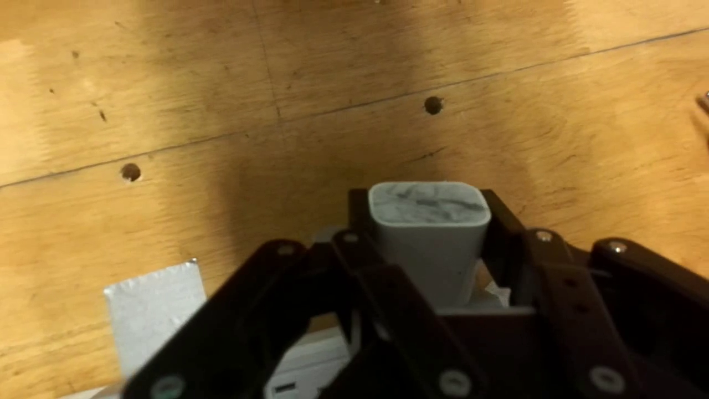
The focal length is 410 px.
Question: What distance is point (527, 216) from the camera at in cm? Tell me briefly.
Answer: Around 19.8 cm.

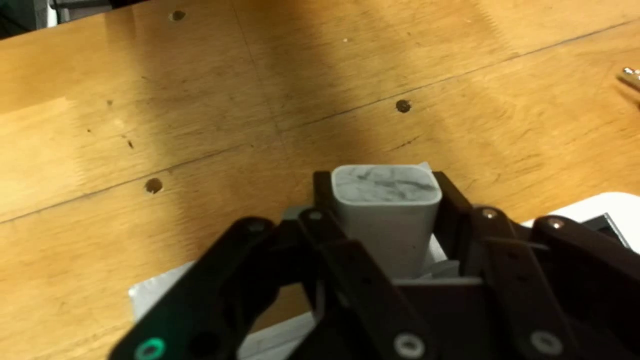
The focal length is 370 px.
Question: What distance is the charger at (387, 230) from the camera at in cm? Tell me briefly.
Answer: Around 14.9 cm.

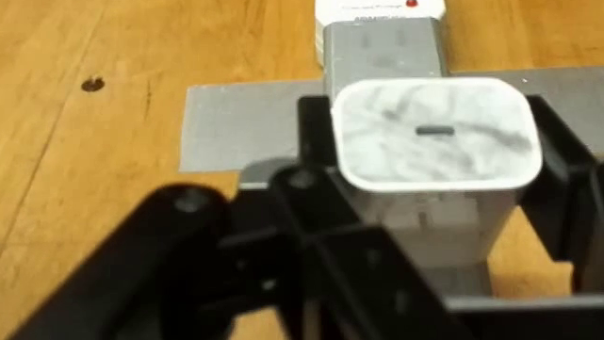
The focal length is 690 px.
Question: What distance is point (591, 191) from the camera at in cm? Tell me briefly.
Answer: Around 13.6 cm.

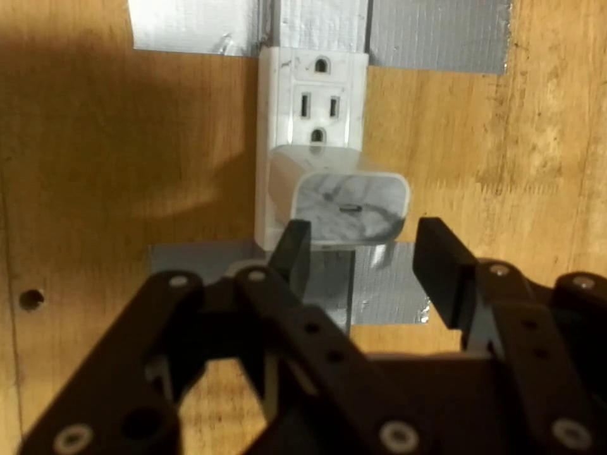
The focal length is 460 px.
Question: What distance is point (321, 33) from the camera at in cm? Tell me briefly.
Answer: Around 19.8 cm.

